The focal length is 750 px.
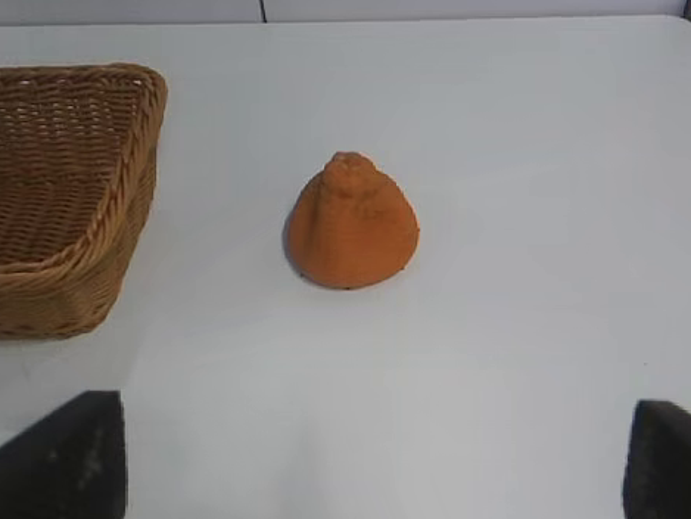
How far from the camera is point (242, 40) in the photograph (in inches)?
27.48

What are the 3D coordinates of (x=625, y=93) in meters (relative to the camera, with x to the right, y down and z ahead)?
(0.224, -0.133, 0.599)

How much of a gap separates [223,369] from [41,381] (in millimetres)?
102

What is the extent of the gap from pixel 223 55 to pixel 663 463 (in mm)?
631

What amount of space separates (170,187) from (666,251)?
13.51 inches

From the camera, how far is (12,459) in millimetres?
96

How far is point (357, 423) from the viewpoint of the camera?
0.40 m

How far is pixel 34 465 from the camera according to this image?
95 millimetres

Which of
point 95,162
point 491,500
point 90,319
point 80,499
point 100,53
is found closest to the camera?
point 80,499

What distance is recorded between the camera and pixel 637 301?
447 millimetres

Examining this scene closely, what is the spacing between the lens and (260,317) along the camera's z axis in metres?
0.46

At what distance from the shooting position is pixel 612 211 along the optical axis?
50.4 centimetres

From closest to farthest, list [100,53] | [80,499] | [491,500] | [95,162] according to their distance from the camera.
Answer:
1. [80,499]
2. [491,500]
3. [95,162]
4. [100,53]

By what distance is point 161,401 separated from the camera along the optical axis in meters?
0.42

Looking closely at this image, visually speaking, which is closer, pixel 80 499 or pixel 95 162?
pixel 80 499

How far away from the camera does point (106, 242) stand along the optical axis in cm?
40.3

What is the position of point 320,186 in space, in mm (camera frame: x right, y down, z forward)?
(-15, -45, 464)

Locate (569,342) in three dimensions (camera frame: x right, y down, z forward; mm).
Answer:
(128, 48, 429)

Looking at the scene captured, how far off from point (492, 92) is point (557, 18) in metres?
0.14

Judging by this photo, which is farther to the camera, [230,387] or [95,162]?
[95,162]

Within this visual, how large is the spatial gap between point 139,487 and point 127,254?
155 millimetres

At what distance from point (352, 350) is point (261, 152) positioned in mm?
206

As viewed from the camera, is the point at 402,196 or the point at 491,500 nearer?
the point at 491,500
